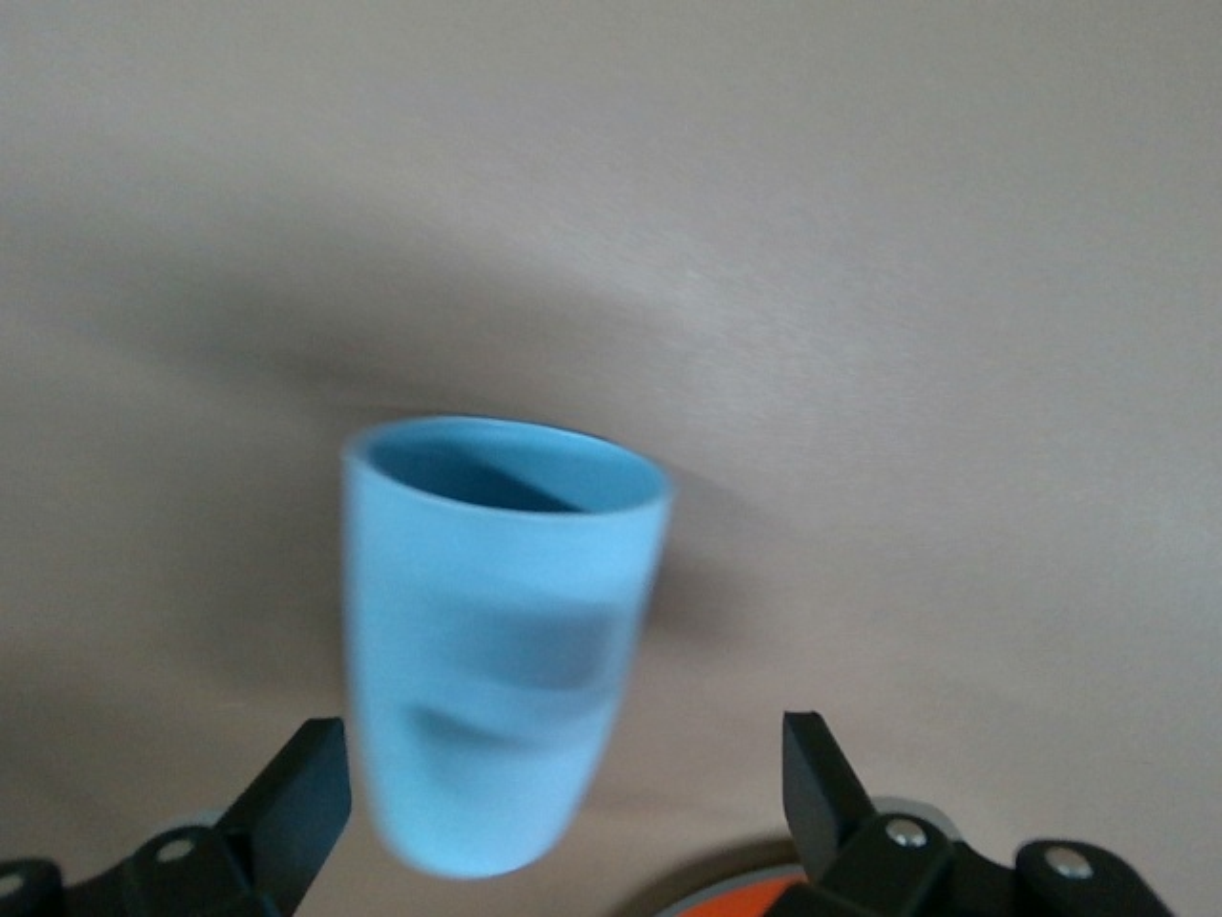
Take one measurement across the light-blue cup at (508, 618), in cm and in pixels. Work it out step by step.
Real span: about 11.4 cm
Endpoints: (508, 421), (508, 870)
Apparent span = 870 - 421 = 449 px
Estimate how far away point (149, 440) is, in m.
0.203
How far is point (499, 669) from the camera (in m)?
0.157
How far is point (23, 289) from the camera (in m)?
0.193
